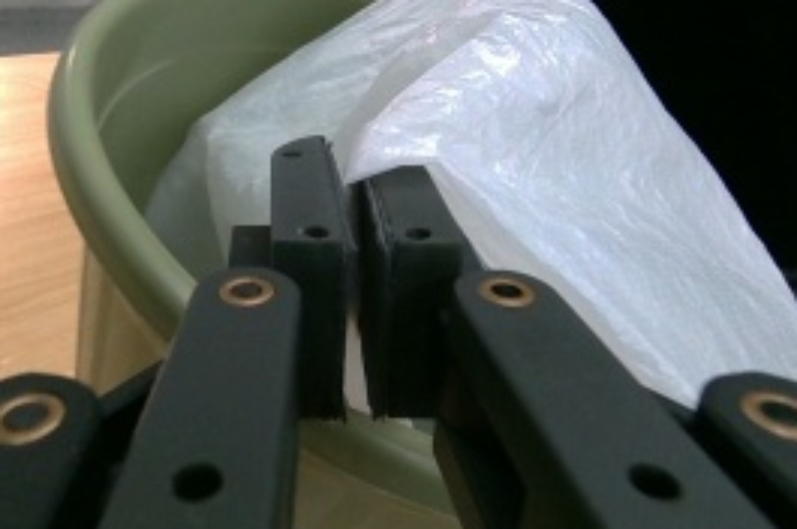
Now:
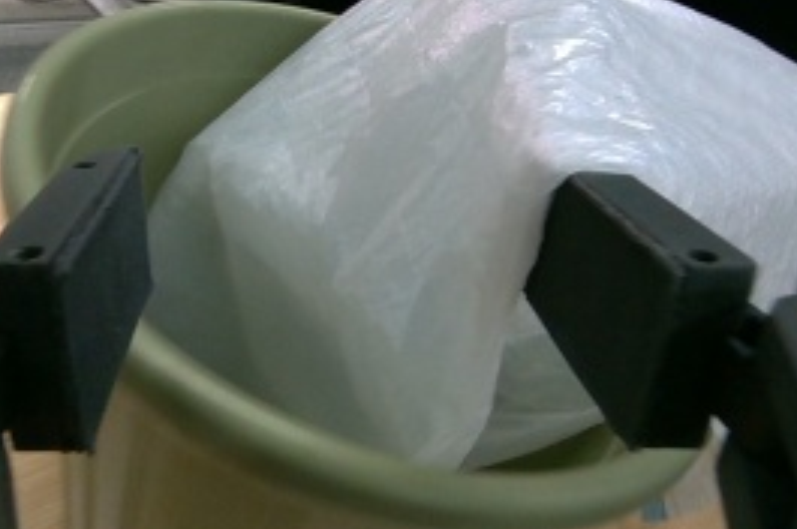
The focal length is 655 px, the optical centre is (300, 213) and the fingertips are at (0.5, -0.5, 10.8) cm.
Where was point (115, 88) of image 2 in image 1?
[151, 56]
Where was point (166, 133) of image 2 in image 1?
[180, 109]
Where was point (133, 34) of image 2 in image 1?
[174, 0]
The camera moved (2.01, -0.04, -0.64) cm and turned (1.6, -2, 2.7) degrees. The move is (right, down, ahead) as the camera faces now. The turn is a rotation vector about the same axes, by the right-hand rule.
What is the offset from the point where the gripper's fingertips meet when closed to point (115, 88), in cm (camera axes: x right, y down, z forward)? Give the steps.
Same point in image 1: (151, 56)
Lens distortion: small
Corrected for the turn = (151, 56) rotated by (-1.6, 2, -2.7) degrees = (169, 83)
Parallax in x = 169 - 115 = 54 px
Pixels from centre = 169 - 300 = -131 px
Depth = (focal length * move right - pixels from centre * move ahead) / parallax = (655 * 2.01 - (-131) * (-0.64)) / 54 = (1316.55 - 83.84) / 54 = 1232.71 / 54 = 22.8 cm
Right of the camera = (x - centre x) * depth / focal length = (115 - 300) * 22.8 / 655 = -6.4 cm
Down from the camera = (y - centre y) * depth / focal length = (88 - 213) * 22.8 / 655 = -4.4 cm
From the fingertips = (right, down, depth) - fingertips = (-6.4, -4.4, 22.8) - (0.5, -0.5, 10.8) = (-6.9, -3.9, 12.0) cm
Between the fingers? no
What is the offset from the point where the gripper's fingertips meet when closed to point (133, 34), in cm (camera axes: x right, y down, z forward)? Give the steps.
Same point in image 1: (174, 0)
Lens distortion: small
Corrected for the turn = (174, 0) rotated by (-1.6, 2, -2.7) degrees = (189, 27)
Parallax in x = 189 - 133 = 56 px
Pixels from centre = 189 - 300 = -111 px
Depth = (focal length * move right - pixels from centre * move ahead) / parallax = (655 * 2.01 - (-111) * (-0.64)) / 56 = (1316.55 - 71.04) / 56 = 1245.51 / 56 = 22.2 cm
Right of the camera = (x - centre x) * depth / focal length = (133 - 300) * 22.2 / 655 = -5.7 cm
Down from the camera = (y - centre y) * depth / focal length = (34 - 213) * 22.2 / 655 = -6.1 cm
From the fingertips = (right, down, depth) - fingertips = (-5.7, -6.1, 22.2) - (0.5, -0.5, 10.8) = (-6.2, -5.6, 11.4) cm
Between the fingers? no
